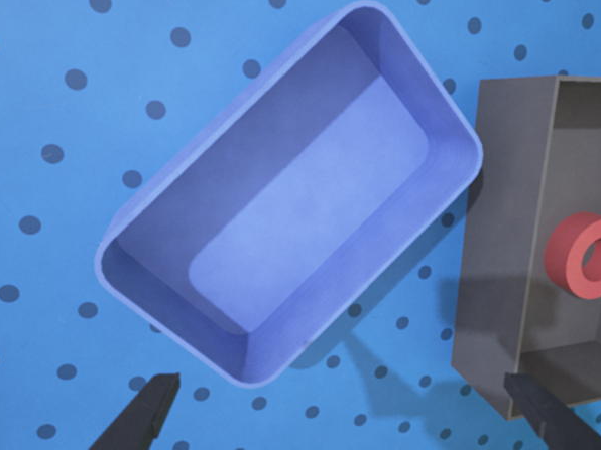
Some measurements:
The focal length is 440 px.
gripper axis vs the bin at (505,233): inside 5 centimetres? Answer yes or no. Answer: no
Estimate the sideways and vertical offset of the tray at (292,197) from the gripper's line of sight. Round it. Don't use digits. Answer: left two centimetres, up two centimetres
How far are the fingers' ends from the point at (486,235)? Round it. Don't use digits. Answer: eighteen centimetres
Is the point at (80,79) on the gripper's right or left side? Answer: left
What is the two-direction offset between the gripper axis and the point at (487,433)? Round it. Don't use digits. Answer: right thirteen centimetres, down eighteen centimetres
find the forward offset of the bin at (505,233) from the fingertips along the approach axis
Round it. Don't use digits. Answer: fourteen centimetres
